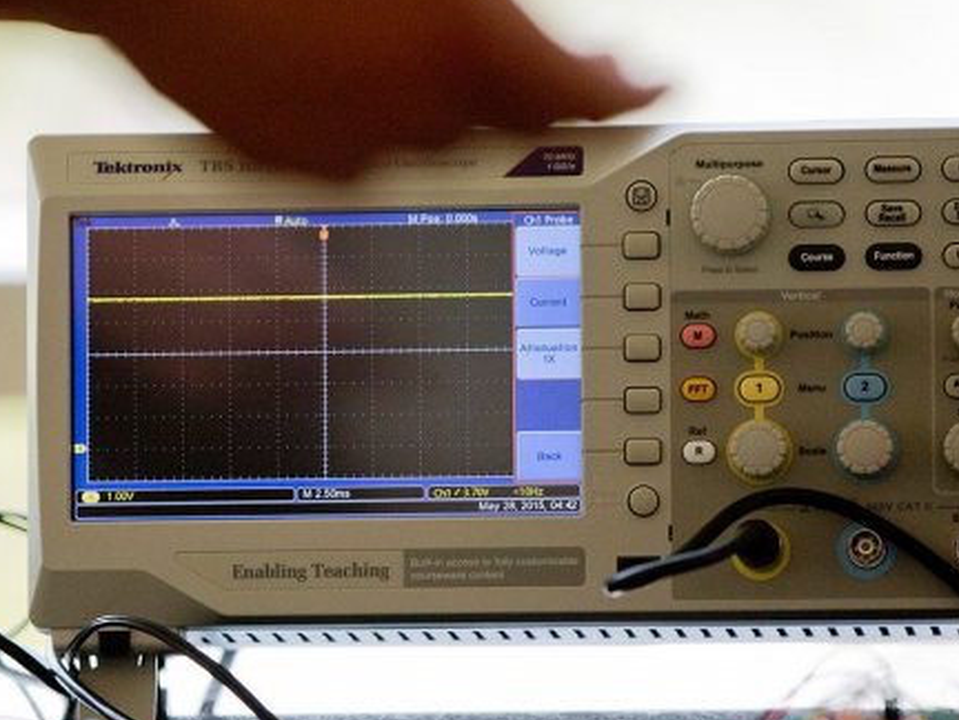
How much is the distance from the oscilloscope near (571, 376) to the oscilloscope screen near (325, 363), in centimeters? No need to be exact. Leave out the unit.
=> 7
